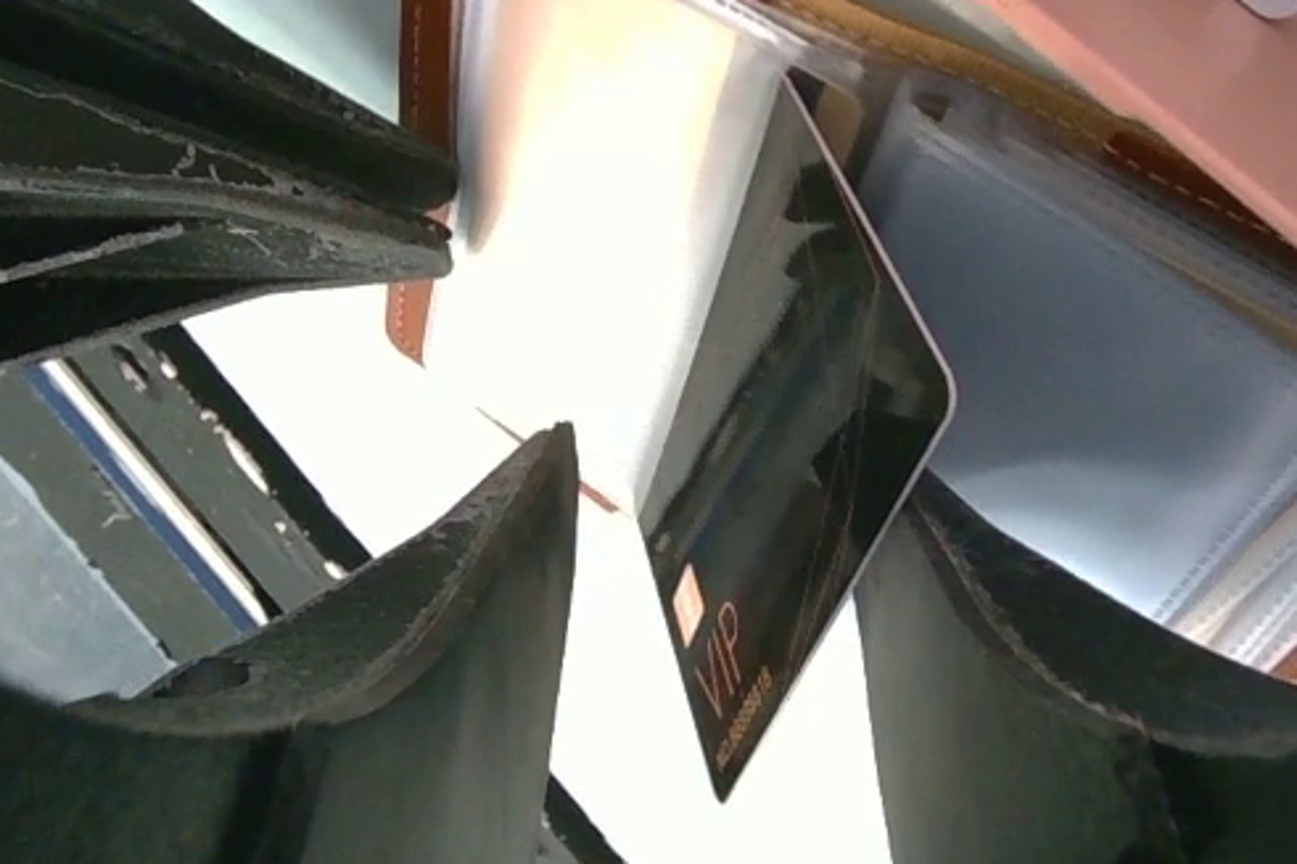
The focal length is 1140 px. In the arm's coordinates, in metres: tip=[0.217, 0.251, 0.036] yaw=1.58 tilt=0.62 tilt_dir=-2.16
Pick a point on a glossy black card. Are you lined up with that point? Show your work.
Glossy black card: pixel (812, 408)
Going straight down, the gripper lands at: (722, 442)
Offset right in the picture ~ 0.016 m
Offset up in the picture ~ 0.016 m
Picture right, in the arm's axes = (cos(yaw), sin(yaw)) = (cos(1.58), sin(1.58)) = (-0.009, 1.000)
Picture up, in the arm's axes = (-sin(yaw), cos(yaw)) = (-1.000, -0.009)
Move = offset right * picture right + offset up * picture up = 0.016 * (-0.009, 1.000) + 0.016 * (-1.000, -0.009) = (-0.016, 0.016) m
New position = tip + move = (0.217, 0.251) + (-0.016, 0.016) = (0.201, 0.267) m
Distance to move = sqrt((-0.016)**2 + 0.016**2) = 0.023 m
Lined up (within 0.02 m)? 0.023 >= 0.02, so no
